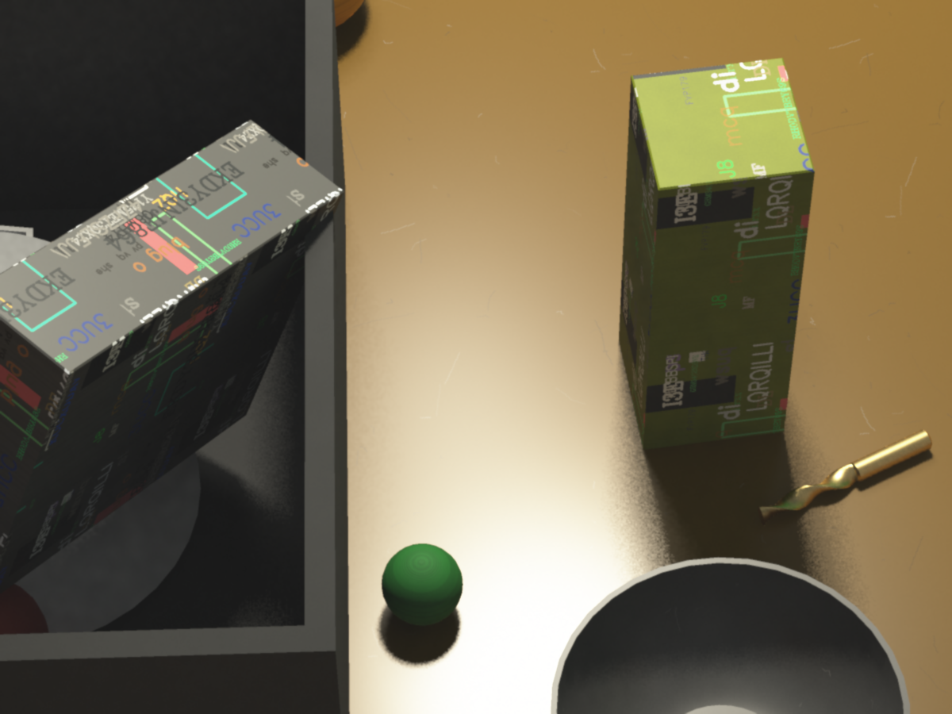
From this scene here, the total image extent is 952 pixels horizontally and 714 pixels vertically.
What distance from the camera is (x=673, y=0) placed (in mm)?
1830

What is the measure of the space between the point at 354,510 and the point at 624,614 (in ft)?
0.540

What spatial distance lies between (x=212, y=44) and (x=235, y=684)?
388mm

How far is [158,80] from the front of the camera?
1657 mm

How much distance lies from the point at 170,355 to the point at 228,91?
0.248 meters

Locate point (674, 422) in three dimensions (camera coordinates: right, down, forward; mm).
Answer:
(100, 33, 1627)

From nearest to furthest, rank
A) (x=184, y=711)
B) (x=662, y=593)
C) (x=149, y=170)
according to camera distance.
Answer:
(x=184, y=711)
(x=662, y=593)
(x=149, y=170)

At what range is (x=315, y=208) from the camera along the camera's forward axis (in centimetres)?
149.8

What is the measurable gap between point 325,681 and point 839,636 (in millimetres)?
274

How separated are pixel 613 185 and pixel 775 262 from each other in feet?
0.755

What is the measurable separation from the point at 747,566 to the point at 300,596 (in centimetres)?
22.3

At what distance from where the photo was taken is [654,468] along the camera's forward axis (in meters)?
1.636

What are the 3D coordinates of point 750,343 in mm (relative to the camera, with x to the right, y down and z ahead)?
(134, -6, 1583)

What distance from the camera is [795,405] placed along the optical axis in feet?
5.442

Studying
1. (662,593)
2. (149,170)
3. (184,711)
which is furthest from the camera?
(149,170)

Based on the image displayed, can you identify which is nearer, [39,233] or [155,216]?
[155,216]

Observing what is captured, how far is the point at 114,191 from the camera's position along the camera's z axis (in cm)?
172.6

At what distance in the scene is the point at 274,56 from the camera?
1.645m

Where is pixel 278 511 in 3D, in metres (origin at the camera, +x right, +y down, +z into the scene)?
(-0.099, 0.077, 1.618)

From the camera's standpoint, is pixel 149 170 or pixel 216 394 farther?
pixel 149 170

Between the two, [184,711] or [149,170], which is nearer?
[184,711]

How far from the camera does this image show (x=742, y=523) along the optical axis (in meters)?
1.615

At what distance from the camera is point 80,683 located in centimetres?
138.8
